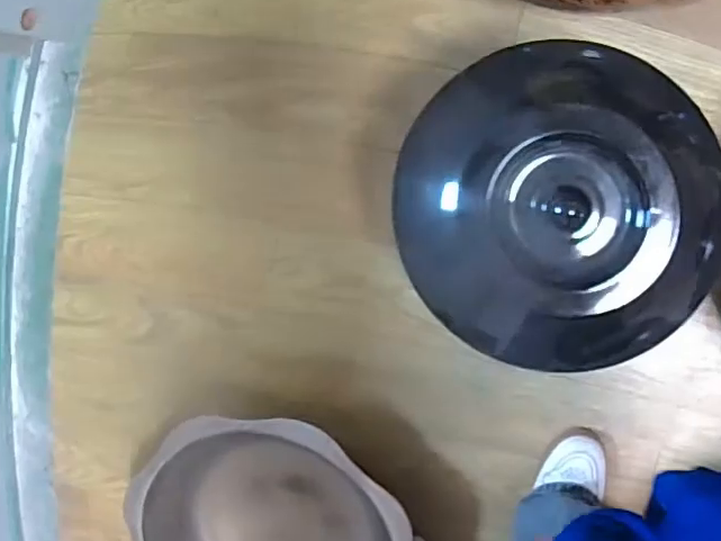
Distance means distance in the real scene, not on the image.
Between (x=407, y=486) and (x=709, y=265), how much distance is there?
1.780ft

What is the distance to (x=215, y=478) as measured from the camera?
37.33 inches

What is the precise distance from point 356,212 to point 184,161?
0.818 feet

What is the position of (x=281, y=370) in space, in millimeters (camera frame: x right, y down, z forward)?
(-109, 134, 946)

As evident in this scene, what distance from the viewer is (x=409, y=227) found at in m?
0.58

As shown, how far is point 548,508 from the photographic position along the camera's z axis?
804 millimetres

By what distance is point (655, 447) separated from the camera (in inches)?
33.08

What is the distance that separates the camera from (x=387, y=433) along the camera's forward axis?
92.9 cm

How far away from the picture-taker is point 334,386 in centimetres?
93.9

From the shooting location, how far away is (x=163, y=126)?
3.047 ft

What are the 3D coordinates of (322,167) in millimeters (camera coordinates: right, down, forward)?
(-52, -138, 916)

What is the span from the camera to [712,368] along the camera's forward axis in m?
0.81

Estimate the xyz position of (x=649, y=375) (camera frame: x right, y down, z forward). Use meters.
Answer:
(0.368, 0.128, 0.826)

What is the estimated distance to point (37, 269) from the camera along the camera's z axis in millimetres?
958
